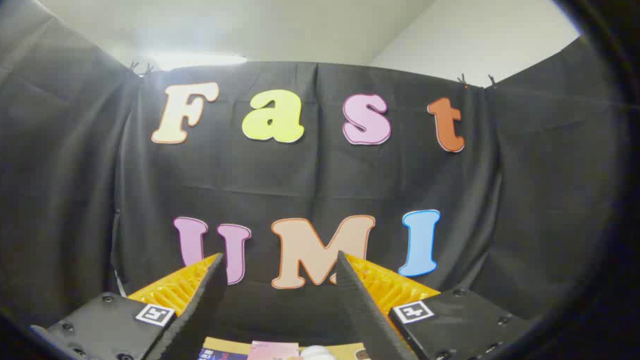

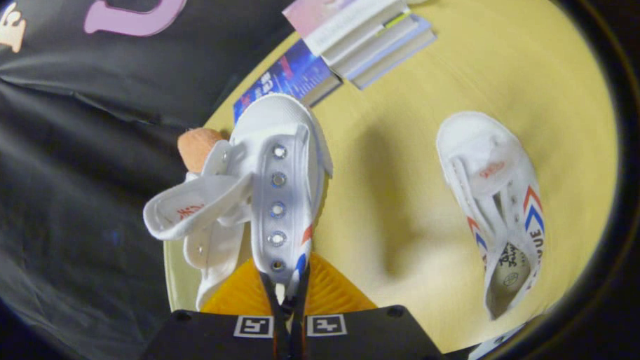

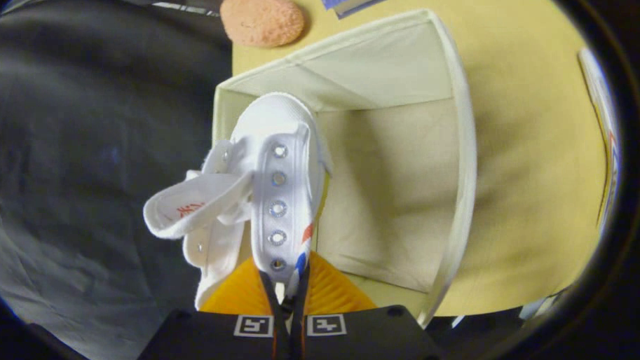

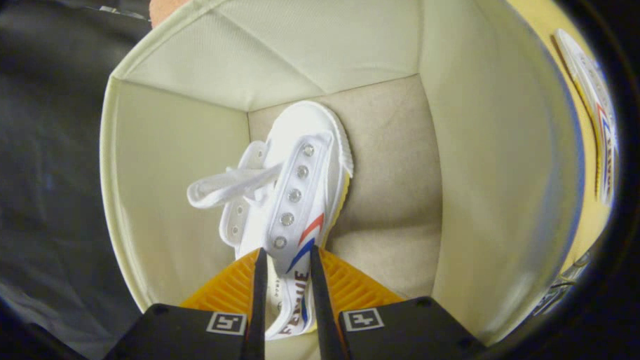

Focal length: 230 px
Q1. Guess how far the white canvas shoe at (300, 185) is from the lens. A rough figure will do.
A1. About 14 cm.

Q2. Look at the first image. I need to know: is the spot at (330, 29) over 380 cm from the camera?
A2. no

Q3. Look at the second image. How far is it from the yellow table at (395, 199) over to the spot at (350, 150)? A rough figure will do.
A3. I'd say 11 cm.

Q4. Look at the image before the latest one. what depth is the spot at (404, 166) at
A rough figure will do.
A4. Somewhere near 26 cm.

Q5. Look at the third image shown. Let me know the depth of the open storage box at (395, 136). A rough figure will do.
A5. Close to 26 cm.

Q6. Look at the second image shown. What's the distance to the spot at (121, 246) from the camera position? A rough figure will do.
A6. The depth is 50 cm.

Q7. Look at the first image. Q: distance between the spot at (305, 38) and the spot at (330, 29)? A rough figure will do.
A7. Approximately 29 cm.

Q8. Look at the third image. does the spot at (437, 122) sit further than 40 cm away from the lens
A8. no

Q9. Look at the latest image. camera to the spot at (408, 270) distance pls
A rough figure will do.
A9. I'd estimate 21 cm.

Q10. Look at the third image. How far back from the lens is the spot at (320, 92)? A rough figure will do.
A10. Looks like 21 cm.

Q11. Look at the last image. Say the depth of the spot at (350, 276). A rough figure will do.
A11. 11 cm or so.

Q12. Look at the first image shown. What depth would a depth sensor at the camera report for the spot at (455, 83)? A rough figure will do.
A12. Close to 90 cm.

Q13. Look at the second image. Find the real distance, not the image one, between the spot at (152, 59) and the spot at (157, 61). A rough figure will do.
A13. roughly 2 cm

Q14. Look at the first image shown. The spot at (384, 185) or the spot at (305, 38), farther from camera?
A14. The spot at (305, 38) is further away.

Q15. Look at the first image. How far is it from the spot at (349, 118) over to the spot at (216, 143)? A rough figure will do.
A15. Estimated: 53 cm.

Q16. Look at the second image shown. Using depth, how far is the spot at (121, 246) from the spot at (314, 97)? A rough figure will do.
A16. Estimated: 75 cm.

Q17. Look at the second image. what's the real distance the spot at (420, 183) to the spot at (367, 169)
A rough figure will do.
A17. Best guess: 8 cm.

